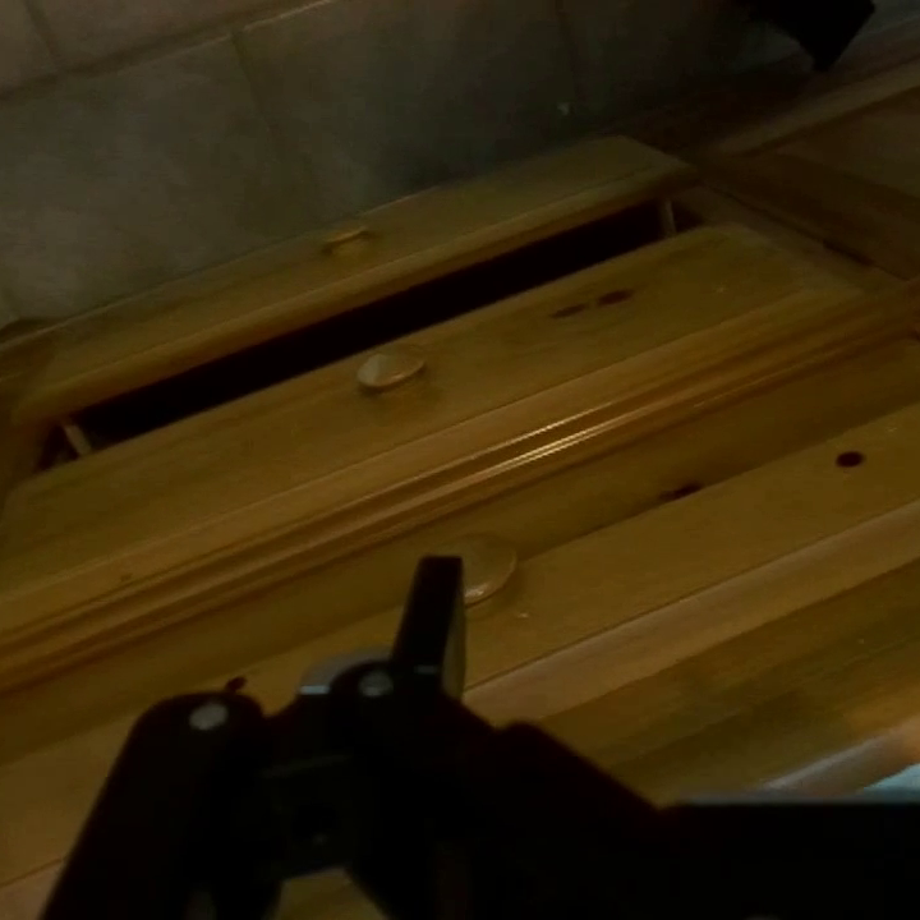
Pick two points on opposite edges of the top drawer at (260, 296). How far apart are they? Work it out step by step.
True span ≈ 52.2 cm
Endpoints: (26, 382), (659, 152)
Span in the image = √((659 − 26)² + (382 − 152)²) = 673 px
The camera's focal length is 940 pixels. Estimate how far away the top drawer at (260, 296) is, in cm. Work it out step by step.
Distance from the camera = focal length × true span ÷ span in the image = 940 × 52.2 ÷ 673 = 72.9 cm
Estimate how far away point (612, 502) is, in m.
0.441
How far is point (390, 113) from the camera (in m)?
0.928
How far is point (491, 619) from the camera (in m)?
0.389
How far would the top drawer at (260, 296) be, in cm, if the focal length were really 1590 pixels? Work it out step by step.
Distance from the camera = focal length × true span ÷ span in the image = 1590 × 52.2 ÷ 673 = 123.3 cm
